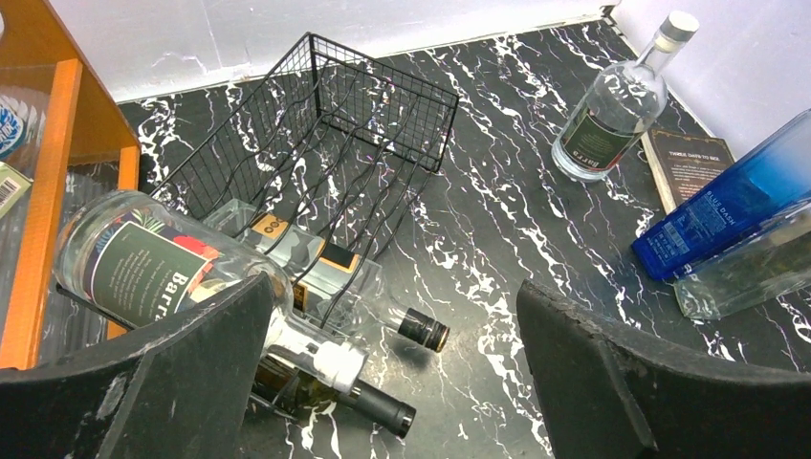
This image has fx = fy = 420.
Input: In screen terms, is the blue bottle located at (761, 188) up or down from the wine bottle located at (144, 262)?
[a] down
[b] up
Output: b
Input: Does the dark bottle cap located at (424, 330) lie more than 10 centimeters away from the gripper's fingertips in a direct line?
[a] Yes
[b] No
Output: a
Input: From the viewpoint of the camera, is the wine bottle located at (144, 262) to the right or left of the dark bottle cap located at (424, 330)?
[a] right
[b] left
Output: b
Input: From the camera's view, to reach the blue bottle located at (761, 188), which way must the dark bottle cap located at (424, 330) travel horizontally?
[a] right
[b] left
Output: a
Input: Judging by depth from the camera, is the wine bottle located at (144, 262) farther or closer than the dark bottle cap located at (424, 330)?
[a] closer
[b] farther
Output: a
